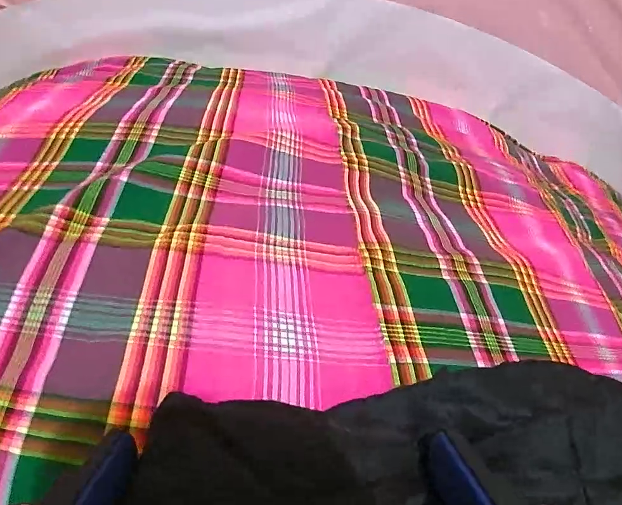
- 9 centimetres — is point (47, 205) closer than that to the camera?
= No
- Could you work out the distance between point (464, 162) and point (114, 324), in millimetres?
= 415
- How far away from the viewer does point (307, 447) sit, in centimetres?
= 12.4
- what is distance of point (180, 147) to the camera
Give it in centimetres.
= 30.7
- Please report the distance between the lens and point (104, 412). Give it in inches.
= 5.3
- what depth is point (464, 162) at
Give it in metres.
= 0.440
